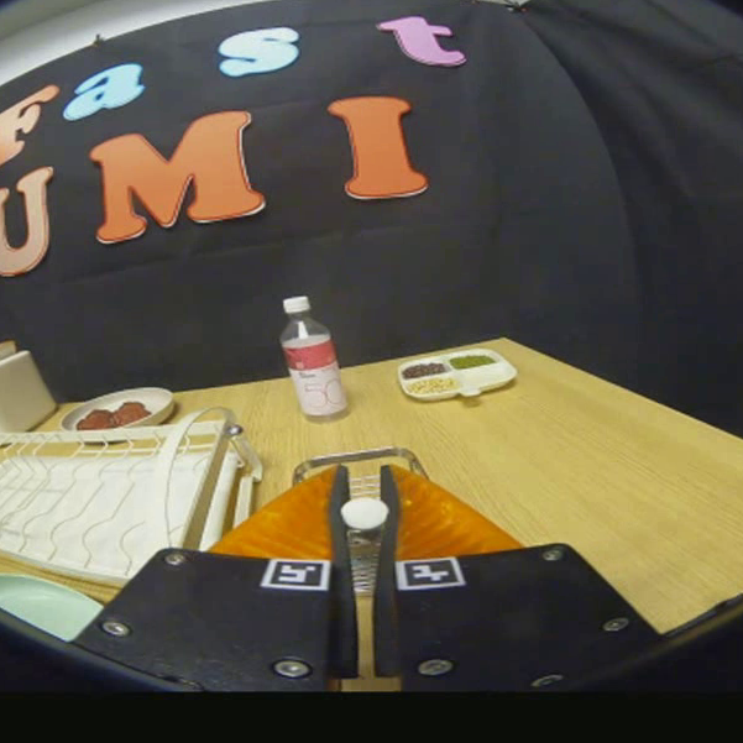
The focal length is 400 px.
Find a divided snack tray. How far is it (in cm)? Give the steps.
Pixel: (454, 383)
Edges: (399, 380), (513, 367)
Span in the image = sqrt((513 - 399)^2 + (380 - 367)^2) = 115 px
Physical span ≈ 16.3 cm
Depth = focal length * physical span / span in the image = 400 * 16.3 / 115 = 56.7 cm
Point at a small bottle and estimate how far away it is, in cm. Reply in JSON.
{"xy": [305, 336], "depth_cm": 46.7}
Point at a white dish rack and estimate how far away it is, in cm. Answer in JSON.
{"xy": [52, 503], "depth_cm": 30.6}
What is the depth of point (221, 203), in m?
0.66
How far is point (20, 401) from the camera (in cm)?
53.0
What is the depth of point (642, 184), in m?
0.66
